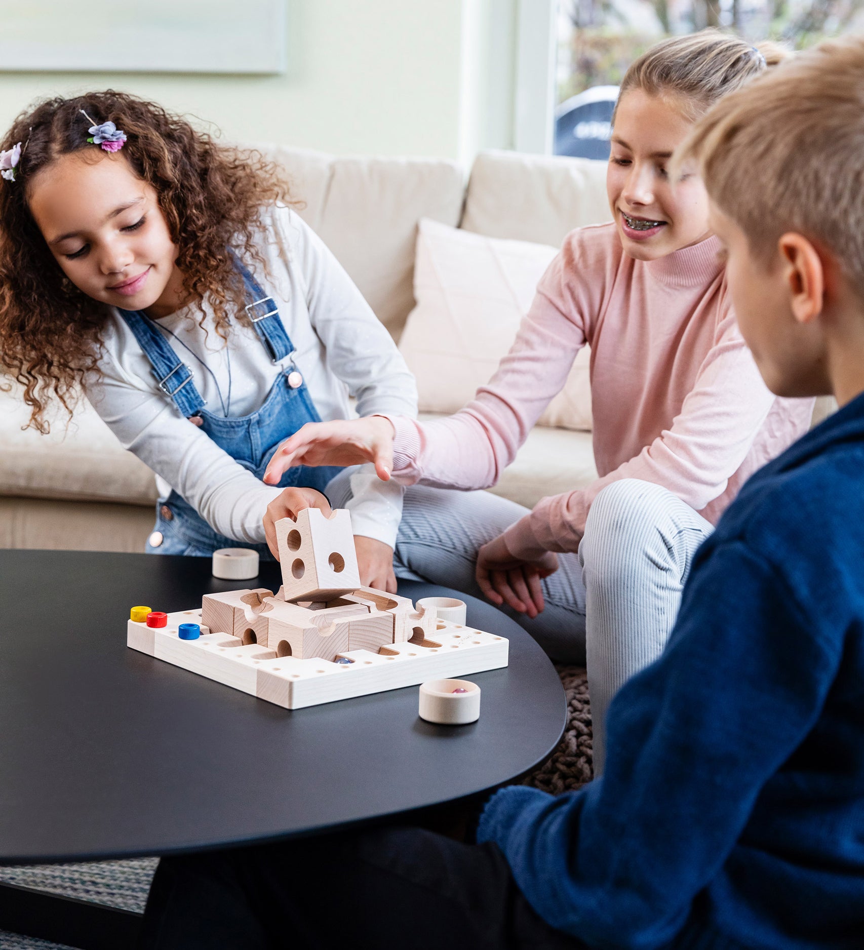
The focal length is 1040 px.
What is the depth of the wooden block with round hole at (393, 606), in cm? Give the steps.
Edge pixels: (344, 595), (430, 635)
Physical span ≈ 8.5 cm
Span in the image = √((430 - 344)² + (635 - 595)²) = 95 px
Depth = focal length · physical span / span in the image = 1040 · 8.5 / 95 = 93.1 cm
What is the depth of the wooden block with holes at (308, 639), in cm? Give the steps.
Edge pixels: (267, 638), (348, 641)
Physical span ≈ 6.6 cm
Span in the image = √((348 - 267)² + (641 - 638)²) = 81 px
Depth = focal length · physical span / span in the image = 1040 · 6.6 / 81 = 84.7 cm
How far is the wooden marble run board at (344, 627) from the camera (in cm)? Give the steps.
Edge pixels: (127, 641), (506, 665)
Physical span ≈ 32.3 cm
Span in the image = √((506 - 127)² + (665 - 641)²) = 380 px
Depth = focal length · physical span / span in the image = 1040 · 32.3 / 380 = 88.4 cm
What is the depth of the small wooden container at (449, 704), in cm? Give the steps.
Edge pixels: (419, 701), (480, 701)
Physical span ≈ 4.5 cm
Span in the image = 480 - 419 = 61 px
Depth = focal length · physical span / span in the image = 1040 · 4.5 / 61 = 76.7 cm
